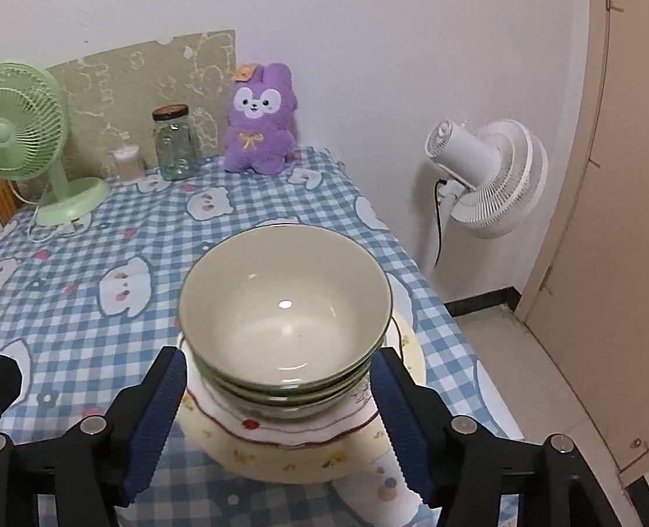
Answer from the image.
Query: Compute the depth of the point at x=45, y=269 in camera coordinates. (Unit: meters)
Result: 0.42 meters.
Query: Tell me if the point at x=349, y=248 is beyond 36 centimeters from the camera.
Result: No.
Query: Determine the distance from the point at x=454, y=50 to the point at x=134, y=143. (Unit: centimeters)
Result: 78 centimeters.
